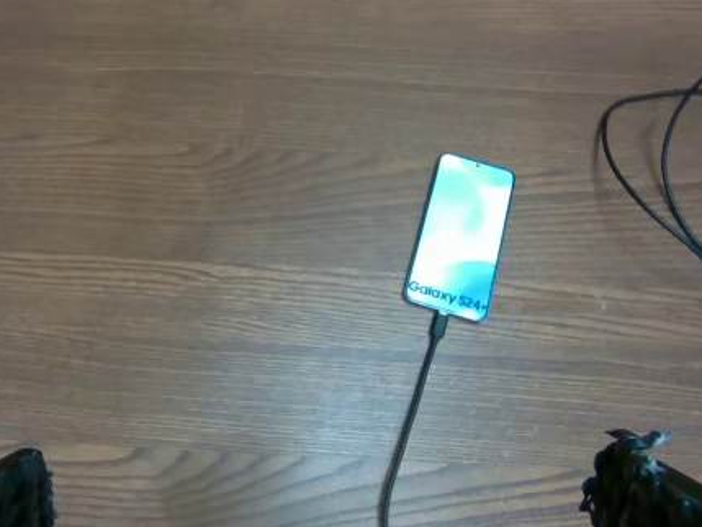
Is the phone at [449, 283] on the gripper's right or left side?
right
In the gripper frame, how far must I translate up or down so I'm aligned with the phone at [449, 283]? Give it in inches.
down: 5.2 inches
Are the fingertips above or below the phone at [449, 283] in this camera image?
below
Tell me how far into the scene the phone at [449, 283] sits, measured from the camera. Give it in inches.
18.7 inches
